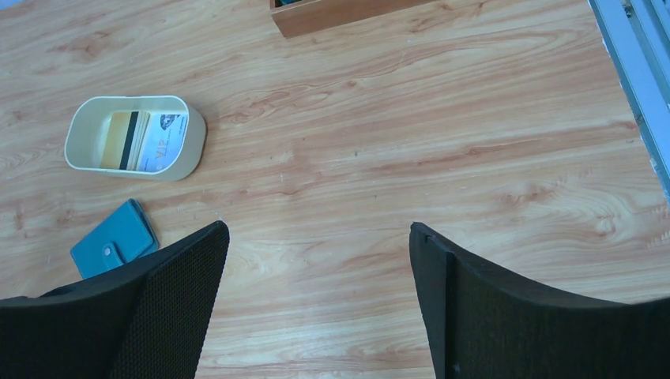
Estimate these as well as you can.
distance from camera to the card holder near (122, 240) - 0.42 m
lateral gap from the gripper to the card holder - 0.26 m to the left
